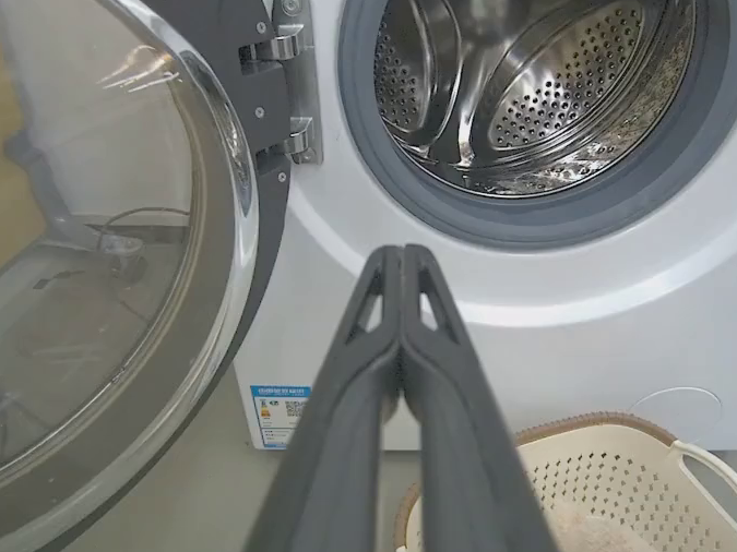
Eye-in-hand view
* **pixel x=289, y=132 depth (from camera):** 41 cm
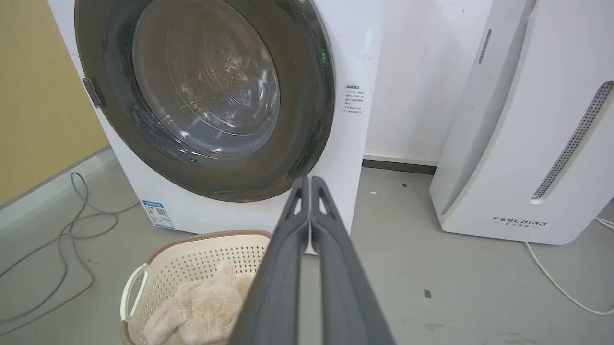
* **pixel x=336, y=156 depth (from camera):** 46 cm
